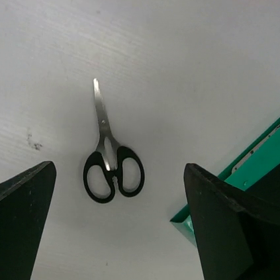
Could you estimate how far the green folder at (277, 143) is from the fingertips of the gripper, in cm? A rough figure will do. Digits only. 19
